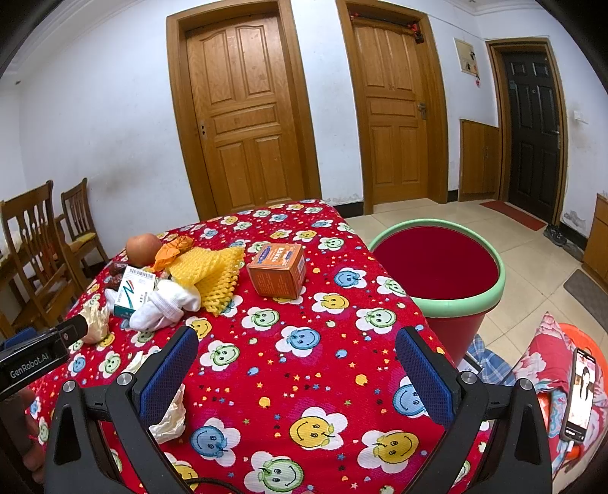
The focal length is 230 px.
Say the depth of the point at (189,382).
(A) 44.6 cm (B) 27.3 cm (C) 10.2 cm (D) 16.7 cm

D

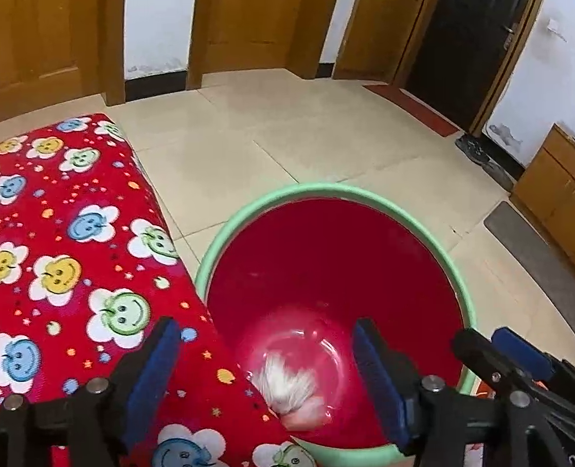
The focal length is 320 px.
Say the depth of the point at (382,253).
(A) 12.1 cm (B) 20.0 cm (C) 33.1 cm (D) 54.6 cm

C

